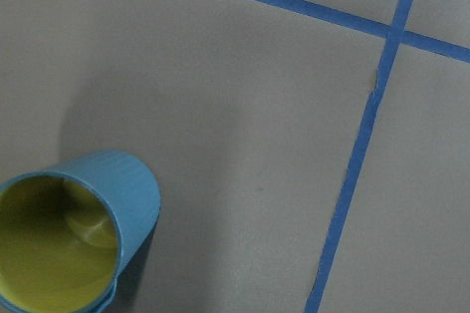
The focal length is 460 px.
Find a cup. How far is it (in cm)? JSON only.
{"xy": [60, 247], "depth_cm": 30.9}
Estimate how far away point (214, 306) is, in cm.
34.7
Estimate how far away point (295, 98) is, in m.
0.339
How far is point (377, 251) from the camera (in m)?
0.344
